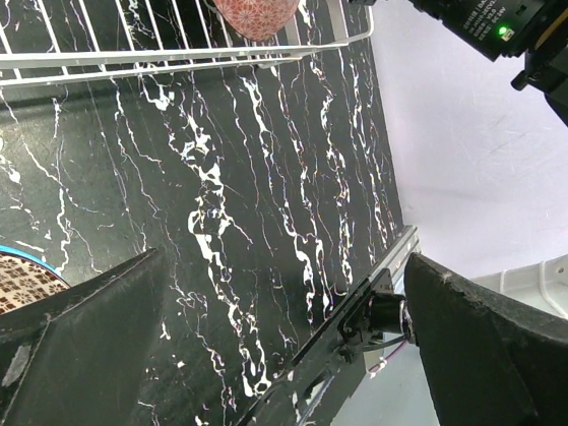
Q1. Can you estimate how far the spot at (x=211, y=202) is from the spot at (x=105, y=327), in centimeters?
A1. 28.8 cm or so.

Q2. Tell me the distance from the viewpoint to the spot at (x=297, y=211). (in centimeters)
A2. Looks like 50.5 cm.

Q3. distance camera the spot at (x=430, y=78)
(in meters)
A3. Somewhere near 0.744 m.

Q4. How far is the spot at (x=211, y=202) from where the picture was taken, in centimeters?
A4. 38.4 cm from the camera.

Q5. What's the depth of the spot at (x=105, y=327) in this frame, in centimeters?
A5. I'd say 10.0 cm.

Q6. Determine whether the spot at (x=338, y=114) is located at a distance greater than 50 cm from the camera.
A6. yes

